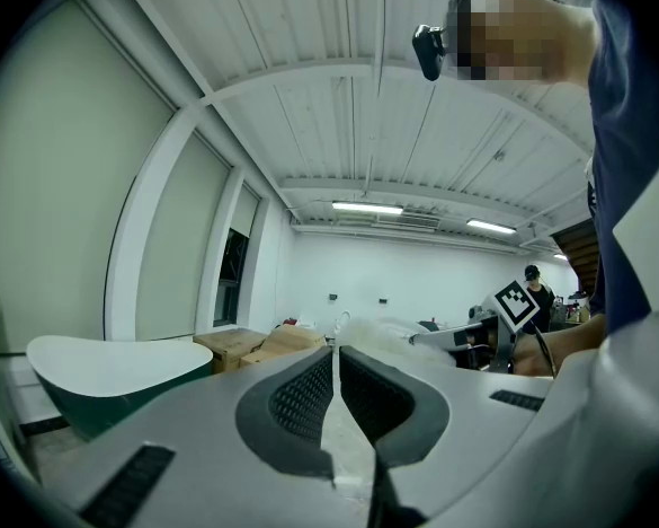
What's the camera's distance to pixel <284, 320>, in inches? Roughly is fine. about 142 in
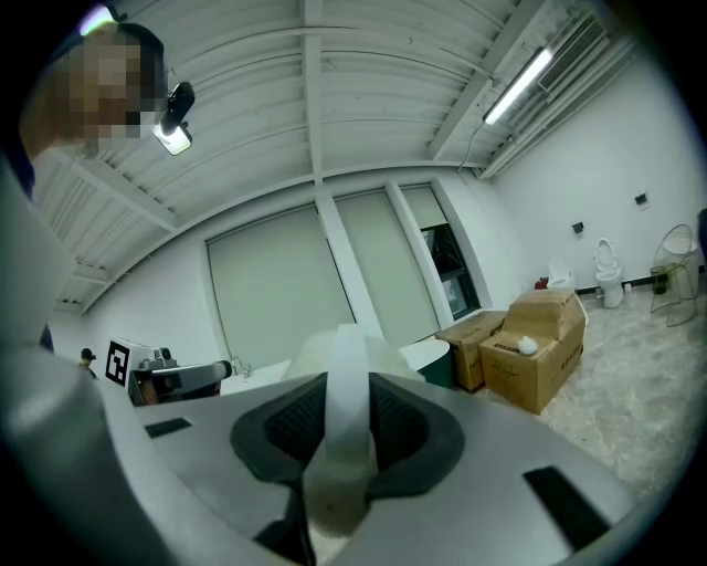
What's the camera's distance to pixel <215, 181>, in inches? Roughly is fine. about 51 in
